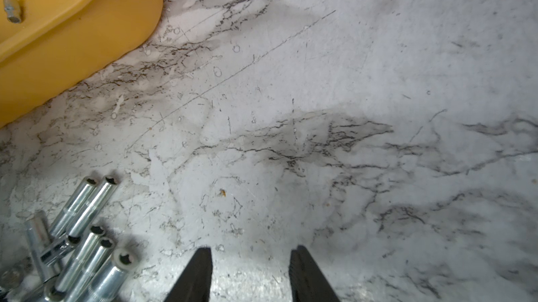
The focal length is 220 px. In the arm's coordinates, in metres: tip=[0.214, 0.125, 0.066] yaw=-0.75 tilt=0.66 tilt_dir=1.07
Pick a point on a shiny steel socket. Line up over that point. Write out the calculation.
Shiny steel socket: at (72, 207)
Where the gripper would land: (268, 232)
Offset right in the picture: about -0.148 m
Offset up in the picture: about 0.011 m
Picture right, in the arm's axes = (cos(yaw), sin(yaw)) = (cos(-0.75), sin(-0.75)) = (0.732, -0.682)
Picture up, in the arm's axes = (-sin(yaw), cos(yaw)) = (0.682, 0.732)
Move = offset right * picture right + offset up * picture up = -0.148 * (0.732, -0.682) + 0.011 * (0.682, 0.732) = (-0.101, 0.109) m
New position = tip + move = (0.214, 0.125) + (-0.101, 0.109) = (0.113, 0.234) m
Length of the move = sqrt((-0.101)^2 + 0.109^2) = 0.149 m
Lined up to begin with (within 0.02 m)? 0.149 >= 0.02, so no
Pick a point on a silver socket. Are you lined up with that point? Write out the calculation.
Silver socket: at (108, 279)
Where the gripper would land: (268, 232)
Offset right in the picture: about -0.107 m
Offset up in the picture: about -0.031 m
Picture right, in the arm's axes = (cos(yaw), sin(yaw)) = (cos(-0.75), sin(-0.75)) = (0.732, -0.682)
Picture up, in the arm's axes = (-sin(yaw), cos(yaw)) = (0.682, 0.732)
Move = offset right * picture right + offset up * picture up = -0.107 * (0.732, -0.682) + (-0.031) * (0.682, 0.732) = (-0.099, 0.050) m
New position = tip + move = (0.214, 0.125) + (-0.099, 0.050) = (0.115, 0.175) m
Length of the move = sqrt((-0.099)^2 + 0.050^2) = 0.111 m
Lined up (within 0.02 m)? 0.111 >= 0.02, so no
